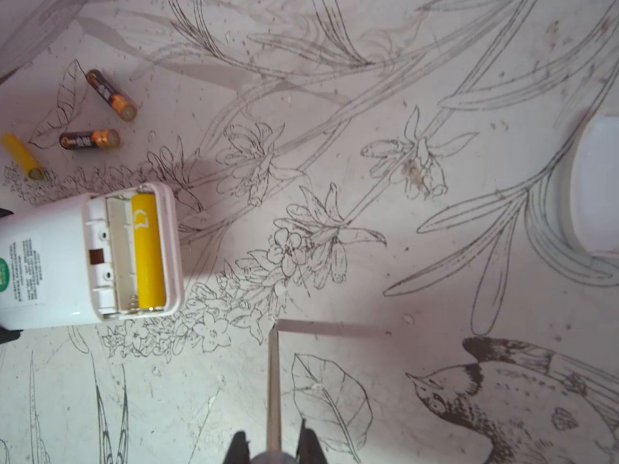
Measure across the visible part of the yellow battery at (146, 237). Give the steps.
Physical size ≈ 4.3 cm
Edges: (142, 194), (153, 308)
Size in the image = √((153 - 142)² + (308 - 194)²) = 115 px
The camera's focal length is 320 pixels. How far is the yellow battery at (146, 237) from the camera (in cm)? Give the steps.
Depth = focal length · physical size / size in the image = 320 · 4.3 / 115 = 12.0 cm
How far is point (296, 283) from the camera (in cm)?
15.7
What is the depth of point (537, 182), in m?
0.13
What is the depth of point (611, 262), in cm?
11.7
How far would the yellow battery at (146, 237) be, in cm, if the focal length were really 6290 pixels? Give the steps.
Depth = focal length · physical size / size in the image = 6290 · 4.3 / 115 = 235.2 cm
